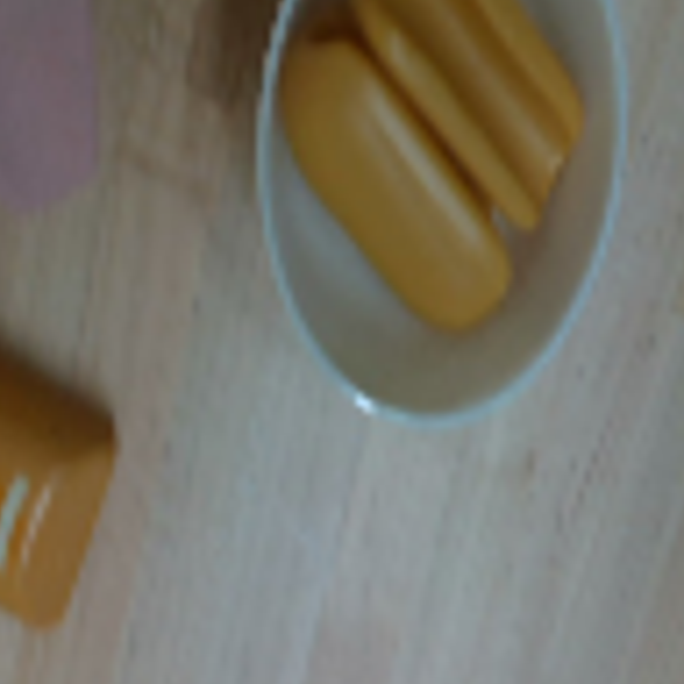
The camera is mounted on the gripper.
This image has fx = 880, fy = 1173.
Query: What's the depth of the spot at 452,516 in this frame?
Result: It's about 33.1cm away.
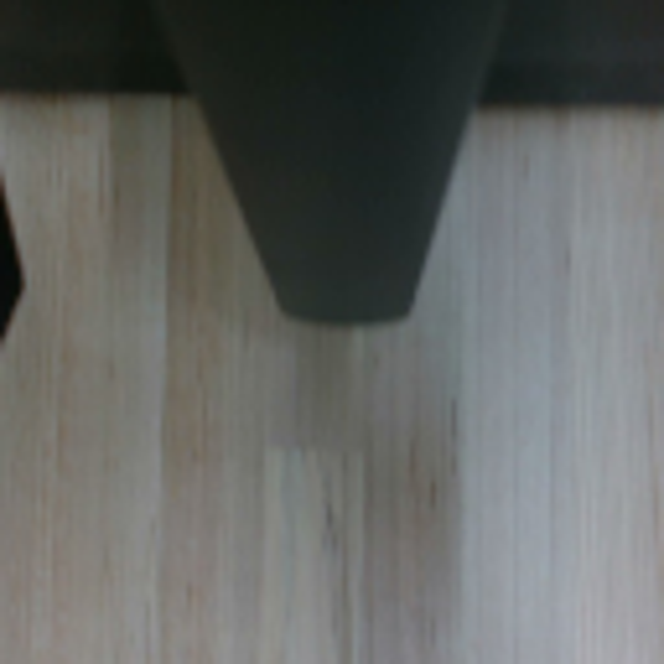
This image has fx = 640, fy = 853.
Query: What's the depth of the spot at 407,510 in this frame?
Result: It's about 20.2cm away.
